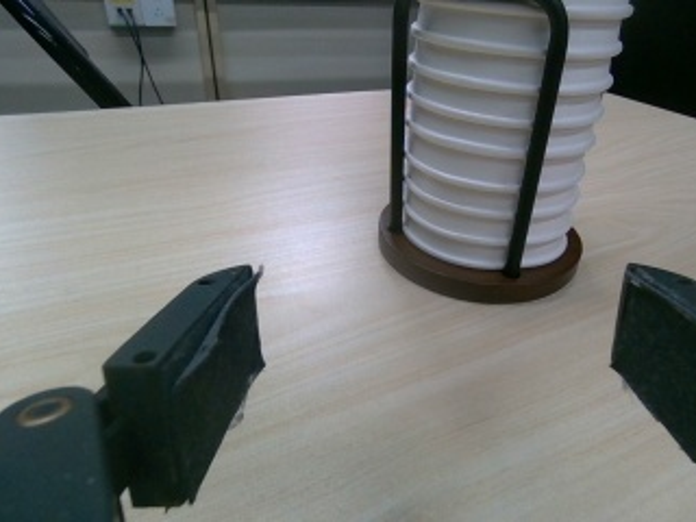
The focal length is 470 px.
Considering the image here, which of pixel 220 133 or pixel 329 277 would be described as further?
pixel 220 133

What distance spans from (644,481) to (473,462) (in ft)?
0.18

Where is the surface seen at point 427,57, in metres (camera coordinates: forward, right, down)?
(0.188, 0.032, -0.082)

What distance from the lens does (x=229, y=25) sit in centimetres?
147.1

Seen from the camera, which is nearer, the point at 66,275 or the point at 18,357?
the point at 18,357

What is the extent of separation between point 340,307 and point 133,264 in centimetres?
10.6

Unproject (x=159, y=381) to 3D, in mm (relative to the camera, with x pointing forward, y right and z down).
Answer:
(66, -25, 16)

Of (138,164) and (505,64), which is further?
(138,164)

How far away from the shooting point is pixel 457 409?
0.16 metres

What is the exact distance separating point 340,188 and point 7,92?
1.38 metres

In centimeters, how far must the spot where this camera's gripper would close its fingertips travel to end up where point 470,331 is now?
9.4

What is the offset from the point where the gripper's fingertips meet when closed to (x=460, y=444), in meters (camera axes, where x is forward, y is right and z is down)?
(0.039, 0.017, 0.052)

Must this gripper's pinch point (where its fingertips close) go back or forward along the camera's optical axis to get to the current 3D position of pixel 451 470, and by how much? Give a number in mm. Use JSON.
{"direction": "forward", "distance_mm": 31}

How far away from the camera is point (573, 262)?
22.2cm

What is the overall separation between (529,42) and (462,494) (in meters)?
0.15

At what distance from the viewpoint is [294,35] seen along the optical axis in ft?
5.14

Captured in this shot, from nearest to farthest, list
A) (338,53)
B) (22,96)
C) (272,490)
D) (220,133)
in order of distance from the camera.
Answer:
(272,490) < (220,133) < (22,96) < (338,53)

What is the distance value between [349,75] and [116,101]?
4.008 ft

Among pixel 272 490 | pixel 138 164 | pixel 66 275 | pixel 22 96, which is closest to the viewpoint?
pixel 272 490

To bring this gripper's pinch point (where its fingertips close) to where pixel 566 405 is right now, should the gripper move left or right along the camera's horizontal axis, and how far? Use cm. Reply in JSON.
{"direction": "right", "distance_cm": 5.9}

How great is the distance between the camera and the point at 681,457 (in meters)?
0.14

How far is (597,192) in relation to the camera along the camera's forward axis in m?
0.32

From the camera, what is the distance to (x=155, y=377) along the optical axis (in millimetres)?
66

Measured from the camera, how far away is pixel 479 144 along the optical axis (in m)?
0.18

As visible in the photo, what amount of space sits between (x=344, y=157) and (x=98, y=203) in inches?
6.62

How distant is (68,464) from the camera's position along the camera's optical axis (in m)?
0.06

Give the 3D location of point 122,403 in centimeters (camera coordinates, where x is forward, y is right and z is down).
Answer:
(6.8, -3.1, 2.0)
